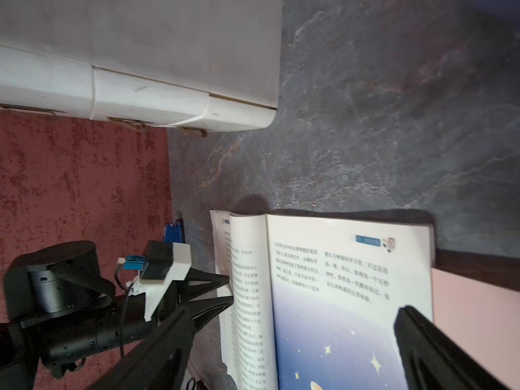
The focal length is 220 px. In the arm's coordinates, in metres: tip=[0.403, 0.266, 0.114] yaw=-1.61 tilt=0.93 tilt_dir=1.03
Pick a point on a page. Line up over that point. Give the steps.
Page: pixel (351, 269)
Spot straight below the gripper: (396, 265)
Error right in the image ~ -0.037 m
Error up in the image ~ -0.014 m
Image right, in the arm's axes = (cos(yaw), sin(yaw)) = (cos(-1.61), sin(-1.61)) = (-0.039, -0.999)
Image up, in the arm's axes = (-sin(yaw), cos(yaw)) = (0.999, -0.039)
Move = error right * image right + error up * image up = -0.037 * (-0.039, -0.999) + (-0.014) * (0.999, -0.039) = (-0.013, 0.038) m
Goal = tip + move = (0.403, 0.266) + (-0.013, 0.038) = (0.390, 0.304) m
Length of the move = sqrt((-0.013)**2 + 0.038**2) = 0.040 m
Lined up before moving (within 0.02 m)? 0.040 >= 0.02, so no
